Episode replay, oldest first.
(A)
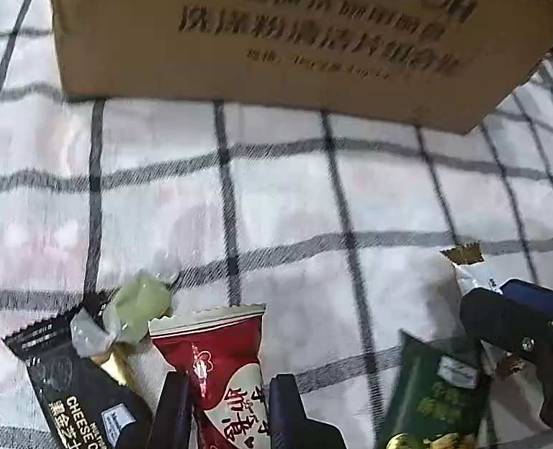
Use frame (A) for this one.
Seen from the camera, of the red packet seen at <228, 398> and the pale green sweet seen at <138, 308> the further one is the pale green sweet.
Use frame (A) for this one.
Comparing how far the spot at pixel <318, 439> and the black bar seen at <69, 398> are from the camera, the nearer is the spot at pixel <318, 439>.
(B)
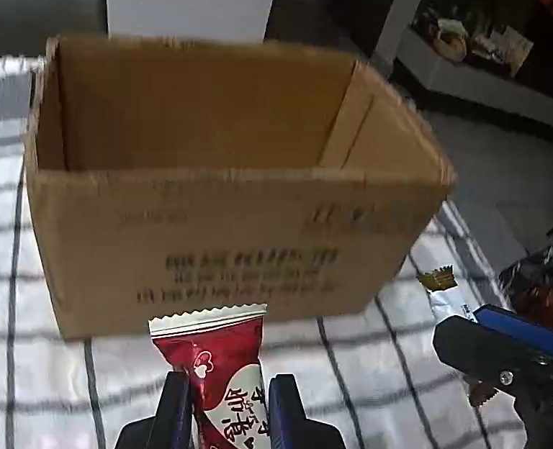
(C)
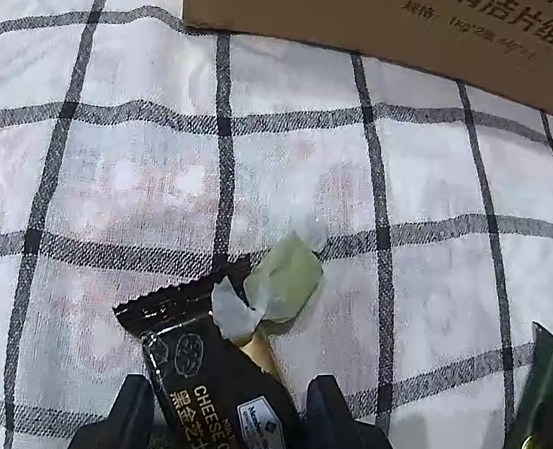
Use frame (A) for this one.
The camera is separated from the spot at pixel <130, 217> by 17.4 centimeters.
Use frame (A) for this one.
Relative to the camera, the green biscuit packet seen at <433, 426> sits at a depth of 15.7 centimeters.
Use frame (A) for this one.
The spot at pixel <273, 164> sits 20.5 centimeters from the camera.
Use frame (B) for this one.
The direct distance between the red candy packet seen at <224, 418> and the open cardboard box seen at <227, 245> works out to 12.9 centimeters.
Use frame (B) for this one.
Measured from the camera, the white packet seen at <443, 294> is 17.1 centimeters away.
